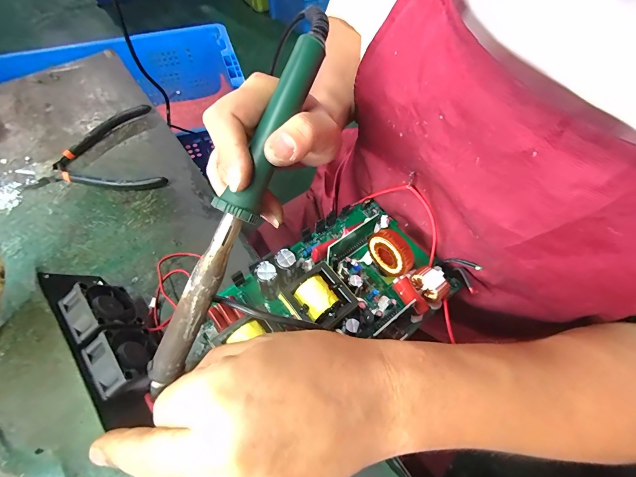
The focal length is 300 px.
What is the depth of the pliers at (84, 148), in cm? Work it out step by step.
Edges: (24, 189), (151, 107)
Real span parallel to the image plane ≈ 16.6 cm
Span in pixels = √((151 - 24)² + (189 - 107)²) = 151 px
Distance from the camera = focal length · real span / span in pixels = 300 · 16.6 / 151 = 33.0 cm
